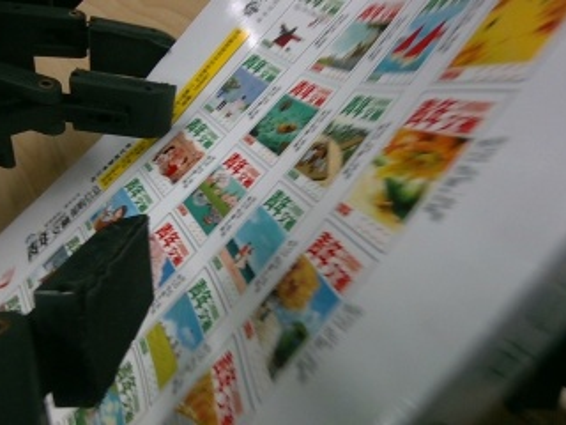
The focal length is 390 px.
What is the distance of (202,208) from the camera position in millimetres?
141

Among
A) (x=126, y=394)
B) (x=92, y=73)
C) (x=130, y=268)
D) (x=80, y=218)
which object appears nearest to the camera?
(x=130, y=268)

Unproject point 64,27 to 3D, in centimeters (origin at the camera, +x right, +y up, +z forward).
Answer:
(-10.2, 8.6, 17.1)

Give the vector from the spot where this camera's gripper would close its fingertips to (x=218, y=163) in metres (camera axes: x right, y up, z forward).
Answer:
(-0.025, 0.025, 0.033)

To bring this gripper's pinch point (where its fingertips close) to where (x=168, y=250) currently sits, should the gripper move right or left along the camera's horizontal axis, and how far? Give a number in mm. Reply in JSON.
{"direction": "left", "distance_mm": 43}

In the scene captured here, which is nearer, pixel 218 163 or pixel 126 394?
pixel 126 394

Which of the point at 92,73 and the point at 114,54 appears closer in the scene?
the point at 92,73

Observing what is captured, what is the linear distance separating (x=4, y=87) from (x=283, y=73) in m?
0.103

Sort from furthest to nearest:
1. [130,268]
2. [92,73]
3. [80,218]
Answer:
[80,218] → [92,73] → [130,268]

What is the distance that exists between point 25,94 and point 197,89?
0.067 metres

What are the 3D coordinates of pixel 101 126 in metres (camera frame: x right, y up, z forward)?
(-0.074, 0.035, 0.151)

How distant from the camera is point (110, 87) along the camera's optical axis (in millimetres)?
143

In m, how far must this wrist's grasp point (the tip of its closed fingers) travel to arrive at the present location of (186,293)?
0.042

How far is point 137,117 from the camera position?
15.3 centimetres

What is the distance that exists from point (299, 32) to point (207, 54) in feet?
0.146

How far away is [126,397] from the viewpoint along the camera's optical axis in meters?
0.121

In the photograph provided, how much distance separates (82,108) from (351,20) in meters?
0.108

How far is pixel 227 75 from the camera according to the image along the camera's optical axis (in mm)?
163

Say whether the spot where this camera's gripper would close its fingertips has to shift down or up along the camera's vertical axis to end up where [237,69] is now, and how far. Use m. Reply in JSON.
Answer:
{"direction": "up", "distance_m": 0.067}

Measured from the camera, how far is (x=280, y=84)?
5.85 inches

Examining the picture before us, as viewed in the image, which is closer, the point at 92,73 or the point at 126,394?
the point at 126,394

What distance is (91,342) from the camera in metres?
0.062

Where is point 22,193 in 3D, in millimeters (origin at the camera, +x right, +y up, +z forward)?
(-160, 11, 224)

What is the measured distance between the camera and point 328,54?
144 mm

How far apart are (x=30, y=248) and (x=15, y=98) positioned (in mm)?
74

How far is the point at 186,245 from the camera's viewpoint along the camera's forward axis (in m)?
0.137
